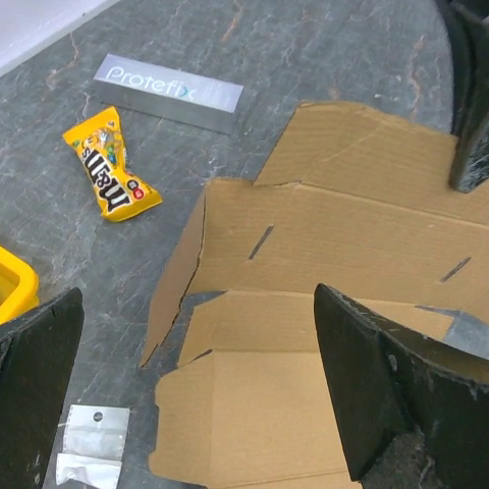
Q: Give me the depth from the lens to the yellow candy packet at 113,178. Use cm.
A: approximately 41cm
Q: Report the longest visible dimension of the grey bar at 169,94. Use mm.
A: approximately 170mm
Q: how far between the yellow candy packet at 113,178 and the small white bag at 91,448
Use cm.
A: approximately 25cm
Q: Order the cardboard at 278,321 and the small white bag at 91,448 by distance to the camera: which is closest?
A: the cardboard
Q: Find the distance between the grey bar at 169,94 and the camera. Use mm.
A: approximately 449mm
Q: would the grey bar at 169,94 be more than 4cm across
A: yes
